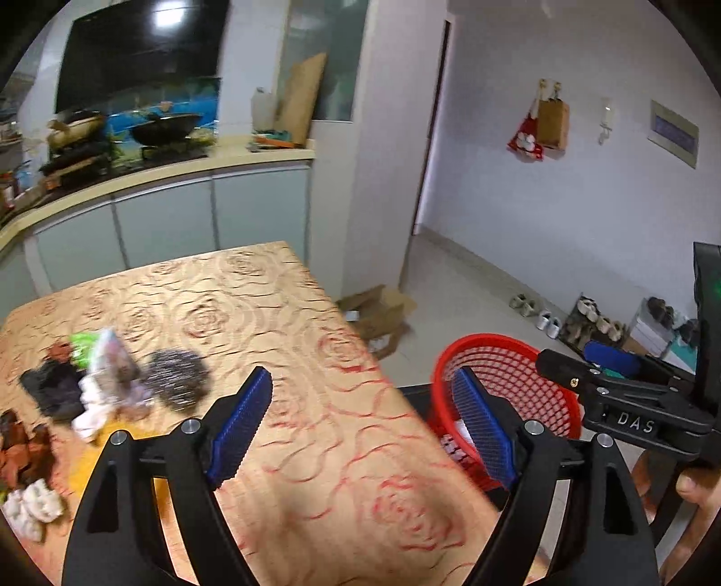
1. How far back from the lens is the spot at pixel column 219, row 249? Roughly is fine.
around 0.92m
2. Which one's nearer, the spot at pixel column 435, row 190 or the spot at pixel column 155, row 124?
the spot at pixel column 155, row 124
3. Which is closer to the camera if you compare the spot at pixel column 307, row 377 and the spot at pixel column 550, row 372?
the spot at pixel column 550, row 372
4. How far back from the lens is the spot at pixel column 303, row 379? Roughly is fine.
around 0.25m
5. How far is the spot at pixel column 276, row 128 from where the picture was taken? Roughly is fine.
around 1.07m
